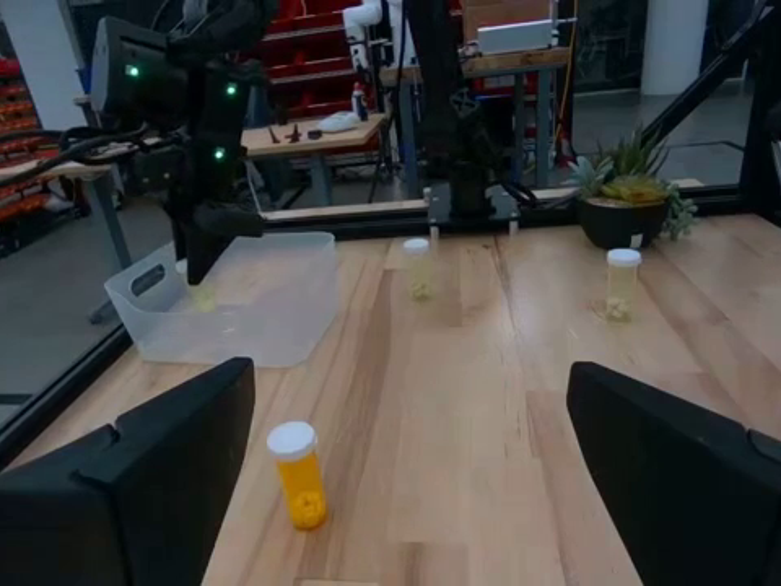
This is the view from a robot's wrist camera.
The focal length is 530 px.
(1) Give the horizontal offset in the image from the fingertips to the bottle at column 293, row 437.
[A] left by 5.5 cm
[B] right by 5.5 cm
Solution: A
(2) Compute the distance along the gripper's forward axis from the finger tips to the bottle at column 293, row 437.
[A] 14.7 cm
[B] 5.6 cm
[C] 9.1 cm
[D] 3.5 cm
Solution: A
